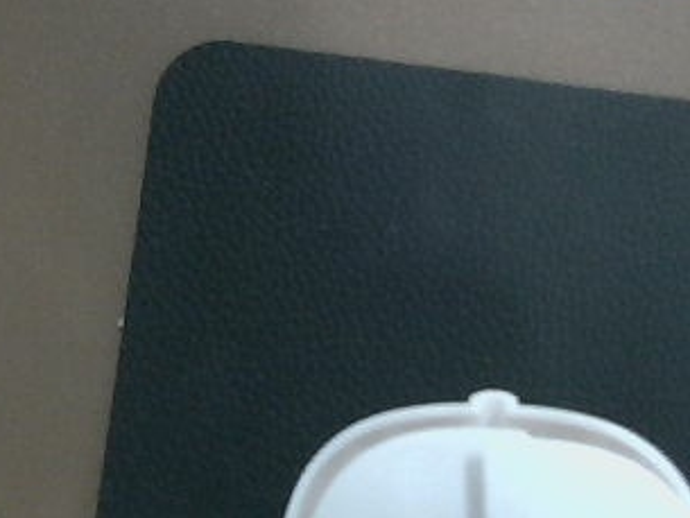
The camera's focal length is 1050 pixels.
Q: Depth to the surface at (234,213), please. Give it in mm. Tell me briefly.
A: Around 173 mm.
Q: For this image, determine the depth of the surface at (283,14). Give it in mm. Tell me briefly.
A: That's 175 mm.
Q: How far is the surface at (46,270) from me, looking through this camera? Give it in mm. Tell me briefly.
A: The depth is 174 mm.
